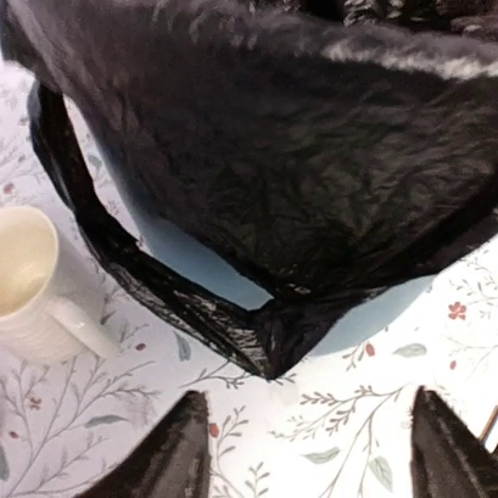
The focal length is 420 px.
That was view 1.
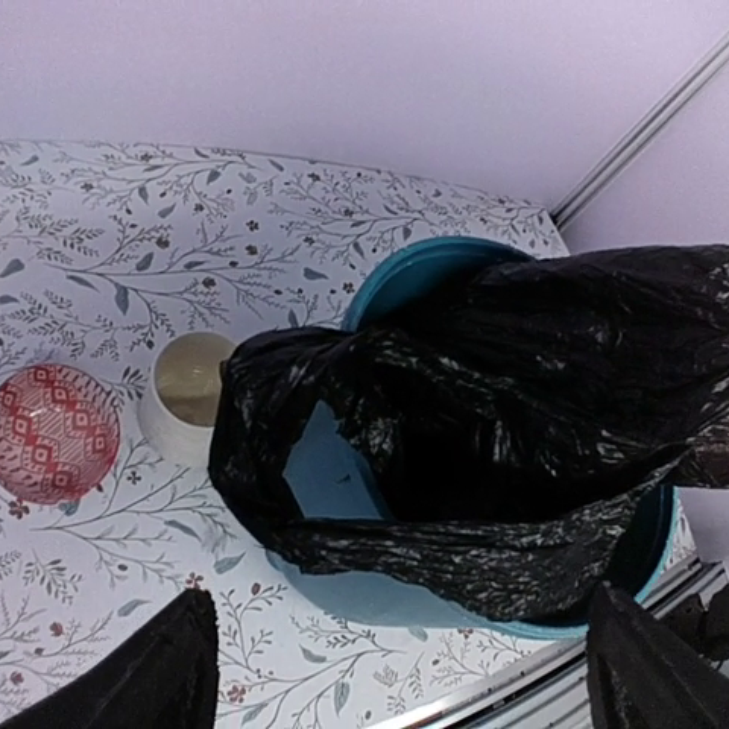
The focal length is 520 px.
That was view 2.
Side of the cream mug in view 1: left.
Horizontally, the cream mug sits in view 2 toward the left.
